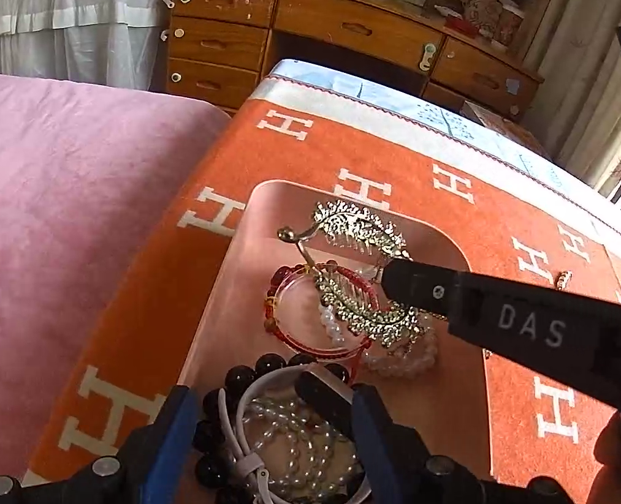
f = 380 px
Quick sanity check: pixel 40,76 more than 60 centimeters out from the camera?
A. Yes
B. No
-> A
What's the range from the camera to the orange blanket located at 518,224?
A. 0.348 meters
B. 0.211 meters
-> A
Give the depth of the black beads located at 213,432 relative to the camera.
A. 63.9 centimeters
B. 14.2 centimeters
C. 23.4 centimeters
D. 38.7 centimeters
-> B
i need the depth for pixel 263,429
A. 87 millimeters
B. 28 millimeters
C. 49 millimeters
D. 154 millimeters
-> D
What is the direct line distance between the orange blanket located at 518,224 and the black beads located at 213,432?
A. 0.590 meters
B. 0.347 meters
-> B
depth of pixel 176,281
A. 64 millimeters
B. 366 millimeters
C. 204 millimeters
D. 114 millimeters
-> C
